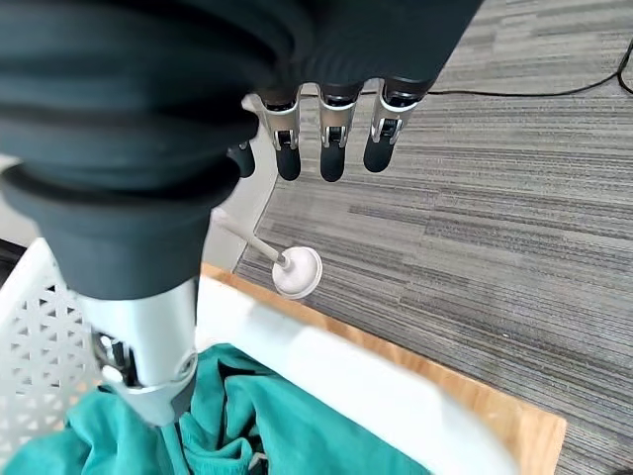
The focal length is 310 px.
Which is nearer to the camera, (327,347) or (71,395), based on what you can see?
(327,347)

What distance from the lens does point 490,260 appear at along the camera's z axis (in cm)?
55.3

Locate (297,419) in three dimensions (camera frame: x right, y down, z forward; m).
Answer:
(-0.002, 0.082, 0.154)

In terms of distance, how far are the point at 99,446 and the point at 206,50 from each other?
0.629 feet

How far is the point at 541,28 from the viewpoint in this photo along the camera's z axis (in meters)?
0.684

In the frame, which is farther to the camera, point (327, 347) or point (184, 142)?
point (327, 347)

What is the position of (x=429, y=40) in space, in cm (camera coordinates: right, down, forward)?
(3.0, -4.9, 7.3)

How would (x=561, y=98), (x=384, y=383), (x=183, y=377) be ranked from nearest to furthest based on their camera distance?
(x=183, y=377) → (x=384, y=383) → (x=561, y=98)

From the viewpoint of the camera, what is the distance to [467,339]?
1.718ft

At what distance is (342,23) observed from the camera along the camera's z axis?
59mm

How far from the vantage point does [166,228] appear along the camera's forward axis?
0.059m

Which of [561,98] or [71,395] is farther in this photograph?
[561,98]

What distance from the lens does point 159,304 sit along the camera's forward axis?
66mm

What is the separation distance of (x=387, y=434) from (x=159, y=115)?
0.109 m

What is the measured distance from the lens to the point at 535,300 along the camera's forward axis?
19.84 inches

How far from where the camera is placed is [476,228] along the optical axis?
58.3 centimetres

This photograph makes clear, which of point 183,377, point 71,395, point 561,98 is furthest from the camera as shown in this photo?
point 561,98

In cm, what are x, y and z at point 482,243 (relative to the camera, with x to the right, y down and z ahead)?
(32.7, -1.6, 56.8)

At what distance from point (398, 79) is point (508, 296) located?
21.64 inches

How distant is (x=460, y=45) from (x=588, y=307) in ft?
2.139

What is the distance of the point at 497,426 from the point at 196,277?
0.467 ft

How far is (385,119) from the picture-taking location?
0.140m

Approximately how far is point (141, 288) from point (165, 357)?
1.8 cm
